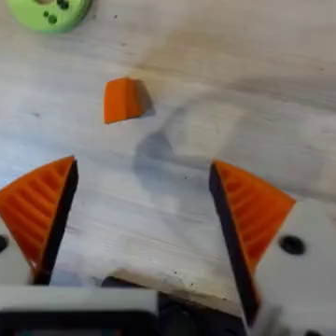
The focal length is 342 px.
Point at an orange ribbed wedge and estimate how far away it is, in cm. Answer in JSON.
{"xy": [121, 99], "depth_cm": 33.4}
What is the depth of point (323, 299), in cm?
11.3
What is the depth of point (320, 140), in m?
0.345
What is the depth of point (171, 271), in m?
0.397
